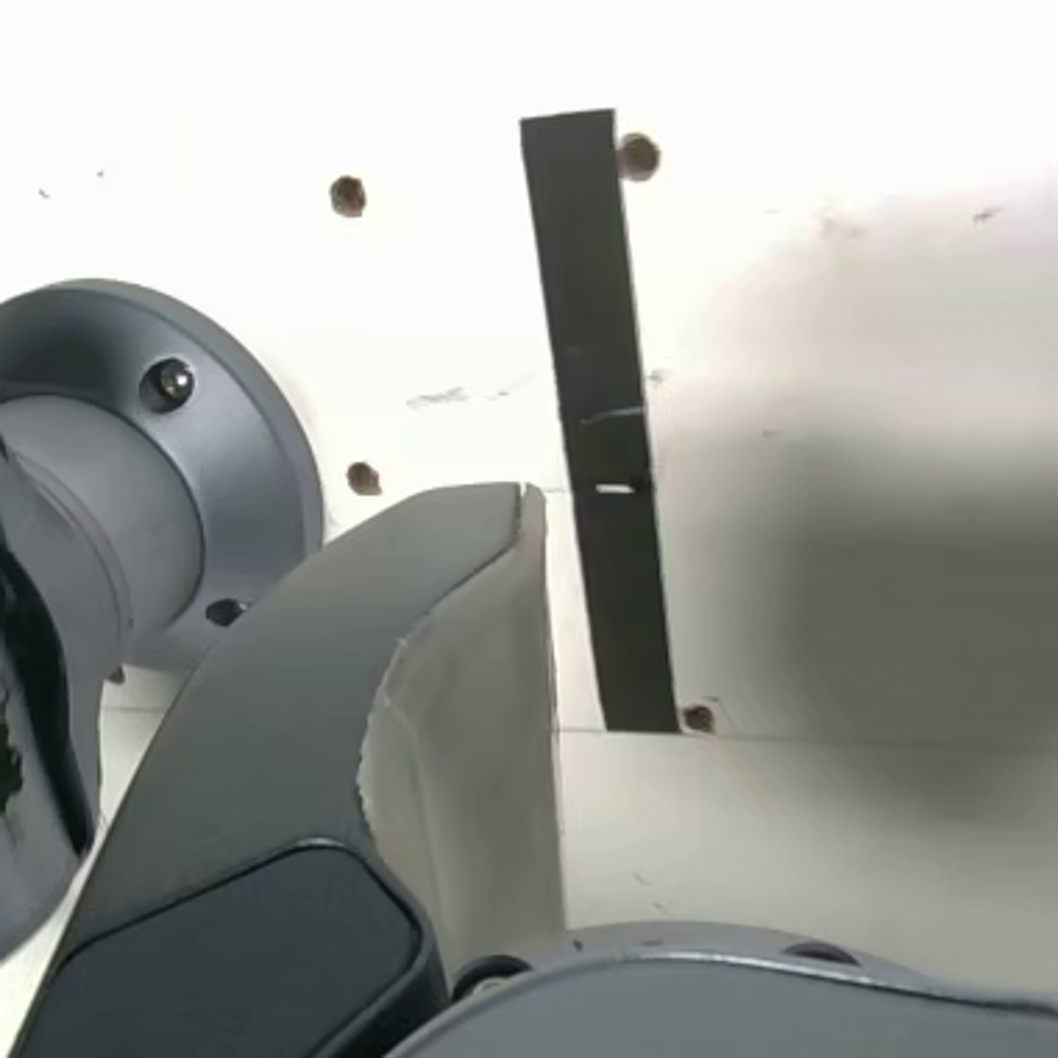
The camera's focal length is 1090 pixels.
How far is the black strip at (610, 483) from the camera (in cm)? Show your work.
Physical size: about 14.9 cm
Edges: (565, 116), (642, 732)
Size in pixels = sqrt((642 - 565)^2 + (732 - 116)^2) = 621 px
Depth = focal length * physical size / size in pixels = 1090 * 14.9 / 621 = 26.2 cm
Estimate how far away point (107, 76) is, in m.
0.24
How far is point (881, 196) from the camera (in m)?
0.21
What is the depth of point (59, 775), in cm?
21.4
